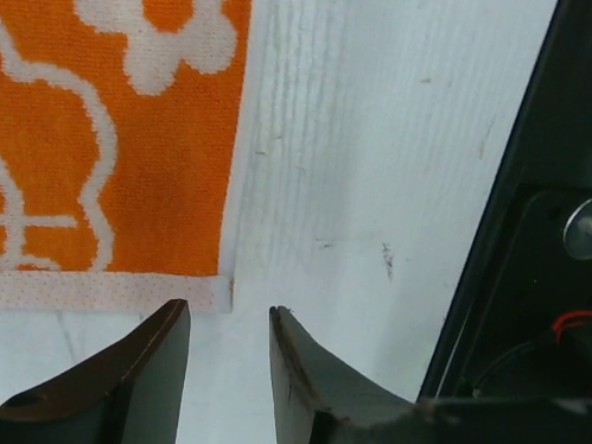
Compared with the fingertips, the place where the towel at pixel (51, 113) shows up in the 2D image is higher.
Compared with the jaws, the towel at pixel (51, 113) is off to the left.
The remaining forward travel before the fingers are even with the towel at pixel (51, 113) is 2.1 in.
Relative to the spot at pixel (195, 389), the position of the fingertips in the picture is higher.
